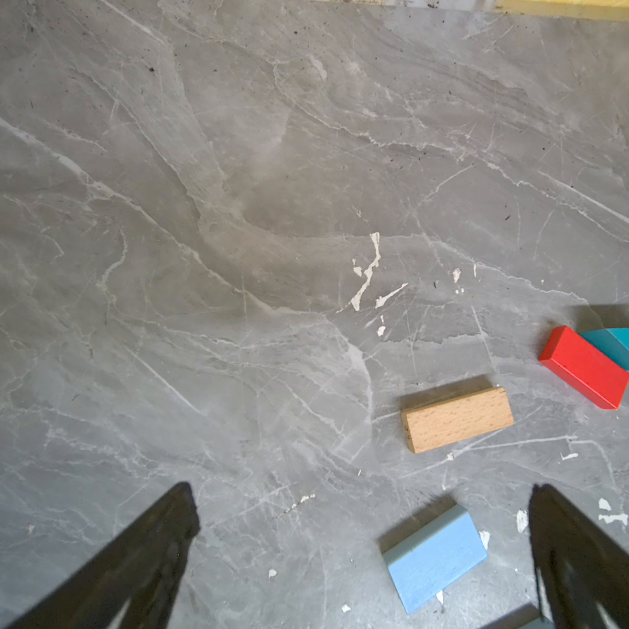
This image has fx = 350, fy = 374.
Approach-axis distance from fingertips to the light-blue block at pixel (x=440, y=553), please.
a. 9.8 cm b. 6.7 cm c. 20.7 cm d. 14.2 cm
b
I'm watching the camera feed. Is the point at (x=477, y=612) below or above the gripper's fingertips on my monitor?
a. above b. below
b
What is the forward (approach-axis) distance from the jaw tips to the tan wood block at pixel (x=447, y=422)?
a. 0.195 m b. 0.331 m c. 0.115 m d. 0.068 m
c
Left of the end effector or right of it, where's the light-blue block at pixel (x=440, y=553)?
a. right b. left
a
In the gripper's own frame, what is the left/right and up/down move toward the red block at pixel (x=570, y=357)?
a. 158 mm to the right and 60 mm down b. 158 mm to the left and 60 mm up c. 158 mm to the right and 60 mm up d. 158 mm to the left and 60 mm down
a
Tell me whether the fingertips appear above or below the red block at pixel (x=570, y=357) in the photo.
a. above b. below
b
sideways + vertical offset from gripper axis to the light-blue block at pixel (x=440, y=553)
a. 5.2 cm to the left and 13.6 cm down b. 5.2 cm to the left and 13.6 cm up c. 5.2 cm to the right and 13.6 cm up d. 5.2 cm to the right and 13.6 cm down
d
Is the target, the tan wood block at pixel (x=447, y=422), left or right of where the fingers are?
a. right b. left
a
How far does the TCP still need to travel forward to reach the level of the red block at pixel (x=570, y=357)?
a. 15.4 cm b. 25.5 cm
a
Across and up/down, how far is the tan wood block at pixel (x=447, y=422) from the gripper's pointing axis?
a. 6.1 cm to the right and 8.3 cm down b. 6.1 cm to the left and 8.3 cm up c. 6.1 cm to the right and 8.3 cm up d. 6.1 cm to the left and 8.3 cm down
a
